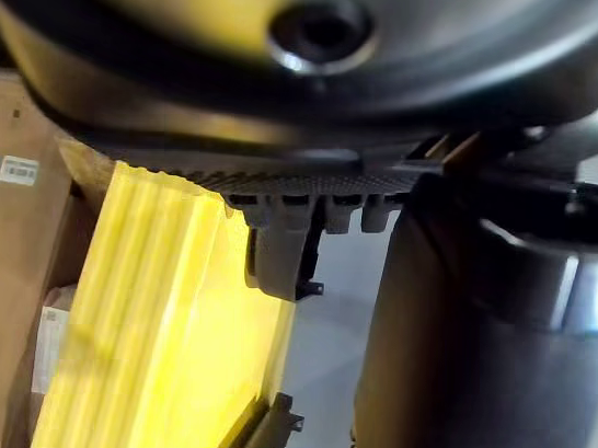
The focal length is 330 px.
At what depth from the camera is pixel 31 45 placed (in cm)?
4.7

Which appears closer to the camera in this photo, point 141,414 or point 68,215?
point 141,414

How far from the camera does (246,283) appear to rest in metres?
0.248

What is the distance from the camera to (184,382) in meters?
0.166

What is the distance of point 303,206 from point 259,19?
2.21 inches

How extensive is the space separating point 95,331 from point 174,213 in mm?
65

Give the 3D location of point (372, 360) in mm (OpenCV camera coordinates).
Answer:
(16, 29, 67)

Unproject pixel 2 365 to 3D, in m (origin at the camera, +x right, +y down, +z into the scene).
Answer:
(-0.330, 0.158, 0.367)

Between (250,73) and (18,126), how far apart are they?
464 millimetres

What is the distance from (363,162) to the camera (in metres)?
0.059

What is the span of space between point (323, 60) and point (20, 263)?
0.452 metres

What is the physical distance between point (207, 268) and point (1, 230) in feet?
1.154

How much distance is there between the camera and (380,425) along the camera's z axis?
60 mm

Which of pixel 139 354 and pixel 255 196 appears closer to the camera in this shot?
pixel 255 196

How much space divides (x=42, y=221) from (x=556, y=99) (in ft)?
1.484

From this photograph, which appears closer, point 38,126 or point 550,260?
point 550,260

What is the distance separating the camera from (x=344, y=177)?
66 millimetres

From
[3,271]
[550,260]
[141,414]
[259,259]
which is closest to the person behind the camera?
[550,260]

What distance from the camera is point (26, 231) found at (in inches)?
14.68

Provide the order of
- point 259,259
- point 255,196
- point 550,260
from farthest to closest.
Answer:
point 259,259 → point 255,196 → point 550,260

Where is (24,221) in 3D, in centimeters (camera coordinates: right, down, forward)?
(-29.8, -0.1, 37.5)

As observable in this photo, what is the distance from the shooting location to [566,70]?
42 millimetres

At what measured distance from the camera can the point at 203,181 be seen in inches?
2.96
